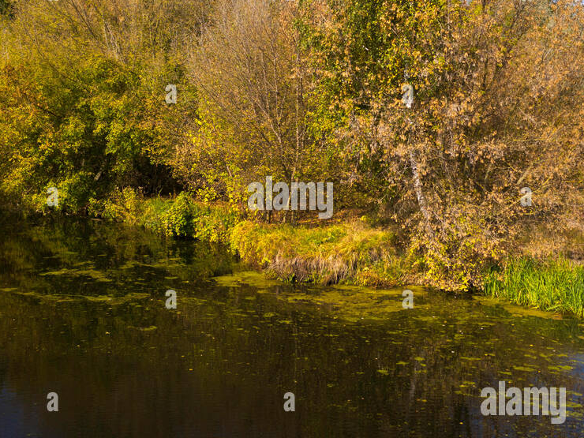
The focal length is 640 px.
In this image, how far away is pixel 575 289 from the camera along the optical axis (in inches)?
664

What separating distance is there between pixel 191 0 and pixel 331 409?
29346 millimetres

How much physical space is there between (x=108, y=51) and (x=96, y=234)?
33.9 feet

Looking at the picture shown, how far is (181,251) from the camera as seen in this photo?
26.0 meters

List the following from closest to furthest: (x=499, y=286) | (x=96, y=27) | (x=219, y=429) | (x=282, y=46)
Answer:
(x=219, y=429), (x=499, y=286), (x=282, y=46), (x=96, y=27)

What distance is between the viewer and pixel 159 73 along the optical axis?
30.5 metres

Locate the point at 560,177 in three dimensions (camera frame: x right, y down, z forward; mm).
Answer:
(7745, -1179, 18570)

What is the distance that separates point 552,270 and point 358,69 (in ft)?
26.3

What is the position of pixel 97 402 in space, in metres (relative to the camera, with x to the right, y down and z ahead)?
(-3.46, 3.27, 11.33)

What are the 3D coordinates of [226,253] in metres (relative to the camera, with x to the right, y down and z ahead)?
(-2.60, 1.39, 25.58)

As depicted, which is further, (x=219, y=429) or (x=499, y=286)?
(x=499, y=286)

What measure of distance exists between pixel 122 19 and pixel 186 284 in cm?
1965

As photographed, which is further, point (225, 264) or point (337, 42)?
point (225, 264)

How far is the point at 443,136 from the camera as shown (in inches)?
734

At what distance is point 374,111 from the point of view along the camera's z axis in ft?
61.5

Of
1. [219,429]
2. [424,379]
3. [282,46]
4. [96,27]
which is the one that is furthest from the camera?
[96,27]

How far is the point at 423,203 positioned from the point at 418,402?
319 inches

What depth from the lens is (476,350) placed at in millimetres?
14147

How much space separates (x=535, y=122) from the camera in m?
18.4

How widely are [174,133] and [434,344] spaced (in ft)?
59.0

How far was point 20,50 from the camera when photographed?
3277 centimetres

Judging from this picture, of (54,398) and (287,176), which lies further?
(287,176)

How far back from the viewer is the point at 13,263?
23566mm
